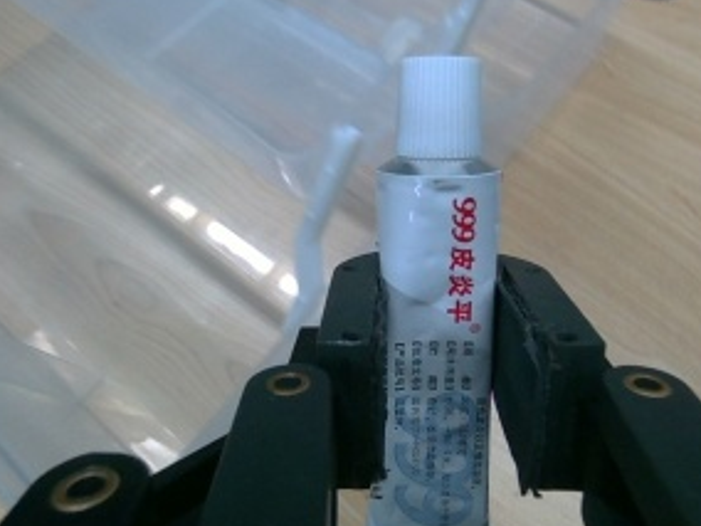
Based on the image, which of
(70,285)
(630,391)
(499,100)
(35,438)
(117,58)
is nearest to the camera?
(630,391)

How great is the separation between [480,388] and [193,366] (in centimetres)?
21.3

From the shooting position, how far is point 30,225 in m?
0.319

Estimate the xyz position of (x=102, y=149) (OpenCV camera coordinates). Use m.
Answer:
(-0.150, -0.069, 0.338)

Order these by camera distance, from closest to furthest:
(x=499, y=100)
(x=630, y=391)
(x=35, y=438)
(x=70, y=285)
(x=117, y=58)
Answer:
(x=630, y=391) → (x=35, y=438) → (x=70, y=285) → (x=499, y=100) → (x=117, y=58)

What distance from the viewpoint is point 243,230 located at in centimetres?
30.7

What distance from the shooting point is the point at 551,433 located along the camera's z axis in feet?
0.241

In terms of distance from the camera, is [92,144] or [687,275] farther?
[92,144]

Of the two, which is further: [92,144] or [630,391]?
[92,144]

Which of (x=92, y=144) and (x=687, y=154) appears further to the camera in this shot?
(x=92, y=144)

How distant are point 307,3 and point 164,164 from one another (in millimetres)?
152

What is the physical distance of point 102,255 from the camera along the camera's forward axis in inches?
12.11

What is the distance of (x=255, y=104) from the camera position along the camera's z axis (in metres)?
0.343

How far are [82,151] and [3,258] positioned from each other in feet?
0.250

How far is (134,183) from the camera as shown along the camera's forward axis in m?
0.326

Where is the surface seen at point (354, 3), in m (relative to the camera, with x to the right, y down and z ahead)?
(0.003, -0.179, 0.370)

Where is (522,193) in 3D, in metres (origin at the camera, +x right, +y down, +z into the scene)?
(0.099, -0.040, 0.302)

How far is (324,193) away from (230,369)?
110mm

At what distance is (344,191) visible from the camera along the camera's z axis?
31.2cm

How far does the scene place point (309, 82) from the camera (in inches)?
13.64

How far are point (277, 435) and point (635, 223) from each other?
28.4cm

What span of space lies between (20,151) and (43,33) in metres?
0.099

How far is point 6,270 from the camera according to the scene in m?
0.308
